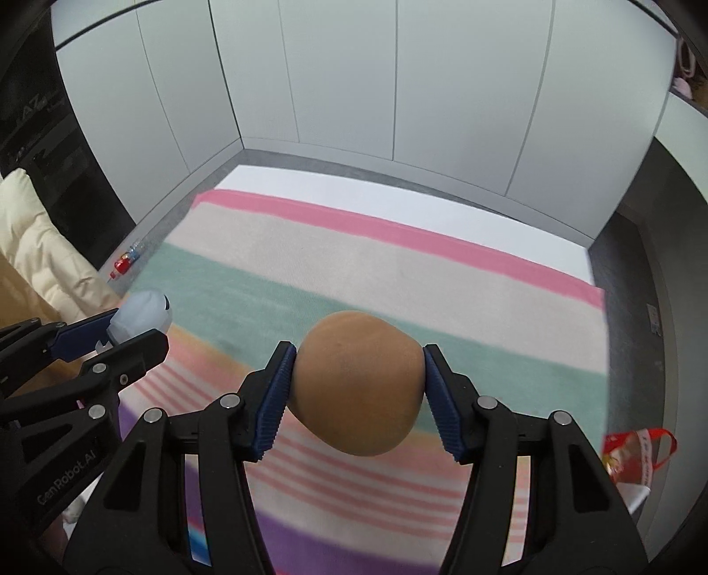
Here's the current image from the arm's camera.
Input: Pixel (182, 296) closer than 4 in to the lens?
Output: nope
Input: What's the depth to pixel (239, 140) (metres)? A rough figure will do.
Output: 1.31 m
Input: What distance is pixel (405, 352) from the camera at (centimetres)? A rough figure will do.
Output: 11 cm
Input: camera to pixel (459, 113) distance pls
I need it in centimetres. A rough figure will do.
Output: 74 cm
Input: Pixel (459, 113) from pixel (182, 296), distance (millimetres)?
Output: 925 mm
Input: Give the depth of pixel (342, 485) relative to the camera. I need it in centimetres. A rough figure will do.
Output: 16 cm
